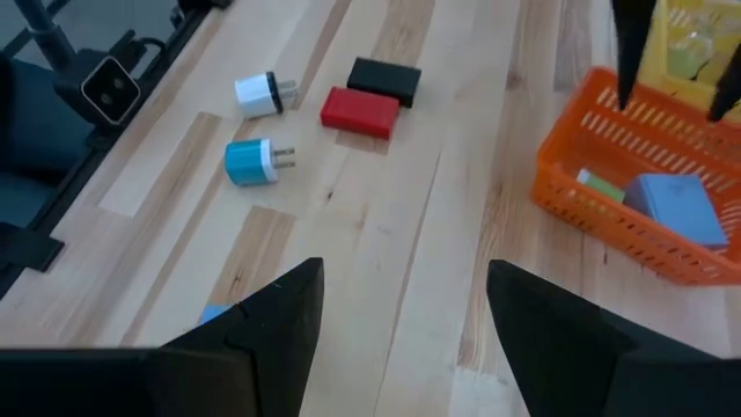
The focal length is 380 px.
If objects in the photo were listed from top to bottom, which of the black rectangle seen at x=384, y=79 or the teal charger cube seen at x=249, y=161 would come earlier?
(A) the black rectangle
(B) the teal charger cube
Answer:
(A)
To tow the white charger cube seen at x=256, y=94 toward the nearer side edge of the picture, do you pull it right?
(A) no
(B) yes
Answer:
(A)
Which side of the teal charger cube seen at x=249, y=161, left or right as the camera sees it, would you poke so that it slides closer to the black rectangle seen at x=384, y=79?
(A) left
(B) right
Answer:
(A)
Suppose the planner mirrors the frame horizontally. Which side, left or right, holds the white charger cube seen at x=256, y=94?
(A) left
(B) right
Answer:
(B)
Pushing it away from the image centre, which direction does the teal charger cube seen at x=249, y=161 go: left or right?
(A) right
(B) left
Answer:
(B)
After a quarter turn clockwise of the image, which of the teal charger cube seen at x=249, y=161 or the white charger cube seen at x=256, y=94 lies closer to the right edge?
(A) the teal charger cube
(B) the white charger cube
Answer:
(B)
